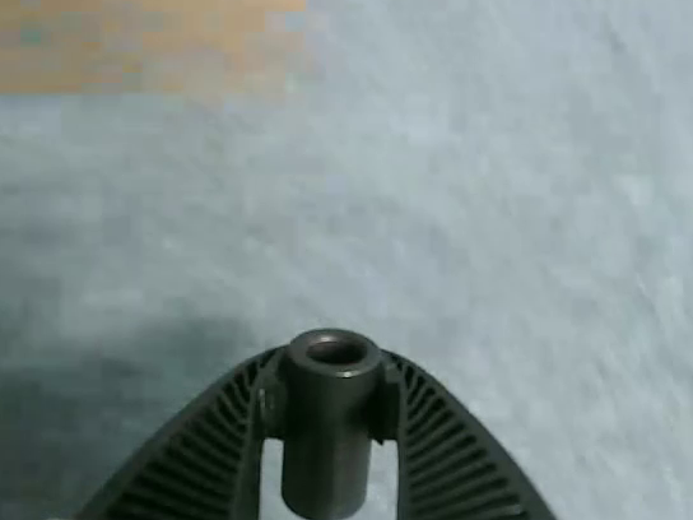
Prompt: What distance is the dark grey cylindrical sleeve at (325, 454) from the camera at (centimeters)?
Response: 11.4 cm

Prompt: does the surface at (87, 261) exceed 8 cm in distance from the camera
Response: Yep

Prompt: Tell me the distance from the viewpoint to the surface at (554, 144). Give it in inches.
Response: 8.1 in

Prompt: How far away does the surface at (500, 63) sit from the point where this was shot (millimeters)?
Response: 218 mm

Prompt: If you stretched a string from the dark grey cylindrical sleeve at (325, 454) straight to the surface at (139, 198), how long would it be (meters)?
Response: 0.110 m

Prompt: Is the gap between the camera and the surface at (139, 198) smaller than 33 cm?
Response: Yep

